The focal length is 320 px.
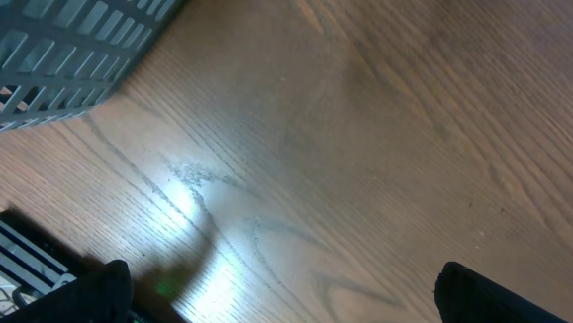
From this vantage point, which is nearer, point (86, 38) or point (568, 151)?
point (86, 38)

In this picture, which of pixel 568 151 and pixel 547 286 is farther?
pixel 547 286

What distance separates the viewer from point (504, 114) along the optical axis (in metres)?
0.361

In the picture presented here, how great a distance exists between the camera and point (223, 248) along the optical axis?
15.07 inches

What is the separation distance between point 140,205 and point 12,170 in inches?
6.09

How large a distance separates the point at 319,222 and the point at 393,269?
0.109 meters

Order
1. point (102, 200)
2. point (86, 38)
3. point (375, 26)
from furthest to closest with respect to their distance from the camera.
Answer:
point (102, 200), point (375, 26), point (86, 38)

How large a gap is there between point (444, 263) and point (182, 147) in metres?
0.340

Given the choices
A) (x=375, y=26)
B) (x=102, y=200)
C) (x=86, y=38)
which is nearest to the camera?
(x=86, y=38)

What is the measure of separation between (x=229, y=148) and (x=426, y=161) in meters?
0.225

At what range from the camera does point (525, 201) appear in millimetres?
376

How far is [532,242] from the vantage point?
38.3 cm

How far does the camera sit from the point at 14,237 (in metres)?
0.359

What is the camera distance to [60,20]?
0.187 meters

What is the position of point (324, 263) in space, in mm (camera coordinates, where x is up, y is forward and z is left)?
(-122, 386, -45)

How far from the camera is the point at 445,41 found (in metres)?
0.349

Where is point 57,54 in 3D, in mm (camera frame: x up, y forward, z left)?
(70, 208, 151)

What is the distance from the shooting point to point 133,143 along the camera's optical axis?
0.364 meters

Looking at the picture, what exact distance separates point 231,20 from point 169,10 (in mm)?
64

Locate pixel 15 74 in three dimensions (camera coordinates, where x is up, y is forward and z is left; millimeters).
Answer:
(51, 187, 161)

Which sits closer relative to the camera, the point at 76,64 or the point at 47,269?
the point at 76,64

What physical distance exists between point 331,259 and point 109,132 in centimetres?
29.7

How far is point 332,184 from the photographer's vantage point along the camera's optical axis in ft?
1.220
